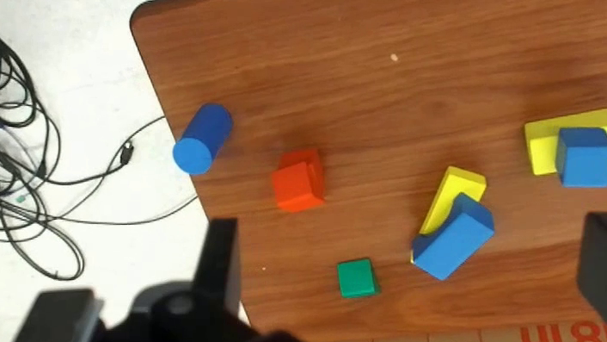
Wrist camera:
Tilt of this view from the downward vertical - 33 degrees
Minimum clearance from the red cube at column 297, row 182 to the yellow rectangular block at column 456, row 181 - 83 mm
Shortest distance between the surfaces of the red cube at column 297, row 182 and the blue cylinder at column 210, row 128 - 45 mm
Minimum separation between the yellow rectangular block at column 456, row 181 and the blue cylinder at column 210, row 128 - 164 mm
